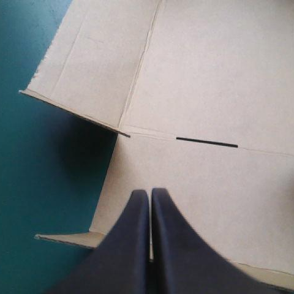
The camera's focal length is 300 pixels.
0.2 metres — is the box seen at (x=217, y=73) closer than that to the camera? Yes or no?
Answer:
No.
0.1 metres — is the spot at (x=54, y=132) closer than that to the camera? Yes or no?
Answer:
No.
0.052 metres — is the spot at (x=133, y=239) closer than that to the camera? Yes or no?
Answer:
No.
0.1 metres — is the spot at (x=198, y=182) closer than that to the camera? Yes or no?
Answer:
No.
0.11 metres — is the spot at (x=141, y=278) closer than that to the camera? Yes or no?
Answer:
Yes.
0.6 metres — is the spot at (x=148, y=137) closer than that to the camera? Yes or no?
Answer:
Yes.
